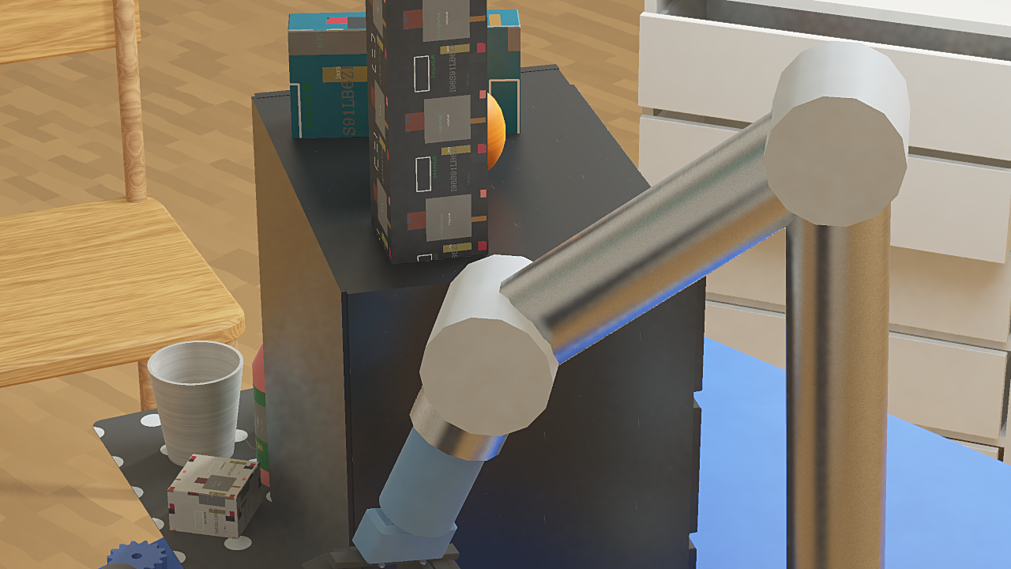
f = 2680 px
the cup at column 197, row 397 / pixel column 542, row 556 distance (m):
0.46
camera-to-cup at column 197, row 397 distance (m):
2.28
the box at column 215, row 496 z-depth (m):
2.21
